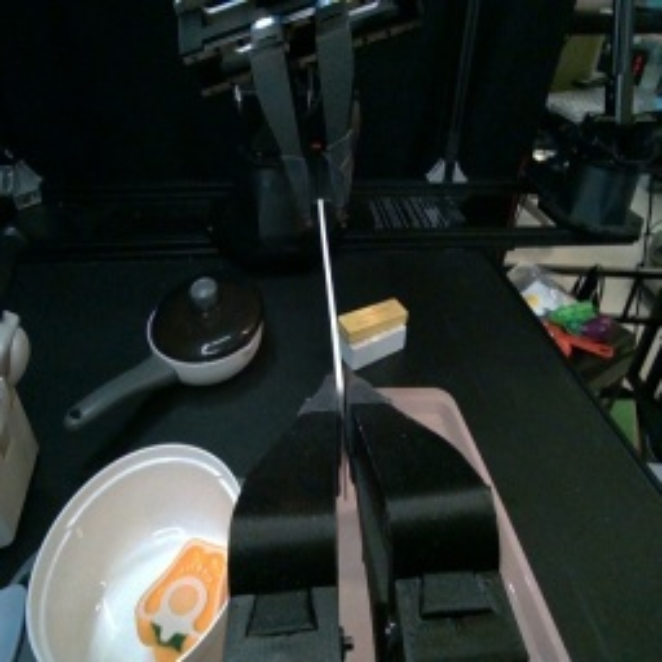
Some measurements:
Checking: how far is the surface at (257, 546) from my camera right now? Around 7.0 cm.
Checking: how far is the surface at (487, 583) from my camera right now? Around 7.2 cm.
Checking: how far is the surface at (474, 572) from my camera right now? Around 7.2 cm.
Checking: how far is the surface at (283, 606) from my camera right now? Around 7.0 cm.
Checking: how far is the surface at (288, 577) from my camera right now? Around 7.0 cm.
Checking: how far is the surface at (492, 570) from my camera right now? Around 7.3 cm.
